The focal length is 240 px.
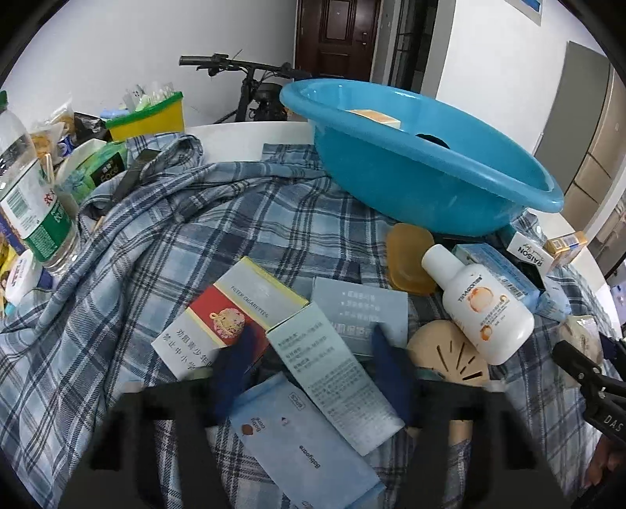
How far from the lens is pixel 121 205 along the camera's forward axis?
0.491 feet

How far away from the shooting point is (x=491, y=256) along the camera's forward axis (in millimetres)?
154

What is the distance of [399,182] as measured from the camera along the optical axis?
0.537ft

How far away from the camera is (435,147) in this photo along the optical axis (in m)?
0.11

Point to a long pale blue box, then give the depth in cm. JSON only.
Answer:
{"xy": [337, 372], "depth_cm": 9.9}

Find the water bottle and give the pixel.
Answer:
[31, 188]

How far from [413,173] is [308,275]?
107mm

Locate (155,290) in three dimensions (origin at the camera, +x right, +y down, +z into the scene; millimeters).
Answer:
(-122, 20, 158)

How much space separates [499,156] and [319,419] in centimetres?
39.9

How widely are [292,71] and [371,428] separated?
3.094ft

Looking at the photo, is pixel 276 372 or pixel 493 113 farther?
pixel 493 113

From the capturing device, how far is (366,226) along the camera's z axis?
8.64 inches

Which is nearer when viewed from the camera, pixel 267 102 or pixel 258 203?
pixel 258 203

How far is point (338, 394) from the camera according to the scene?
0.10m

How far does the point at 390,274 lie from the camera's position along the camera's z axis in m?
0.18

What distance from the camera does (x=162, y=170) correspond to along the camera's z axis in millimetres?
241

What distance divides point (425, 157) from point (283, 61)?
3261 millimetres

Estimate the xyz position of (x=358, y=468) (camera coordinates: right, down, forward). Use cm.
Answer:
(2.3, 10.0, 8.5)

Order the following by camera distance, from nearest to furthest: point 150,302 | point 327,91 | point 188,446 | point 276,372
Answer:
point 188,446 < point 276,372 < point 150,302 < point 327,91
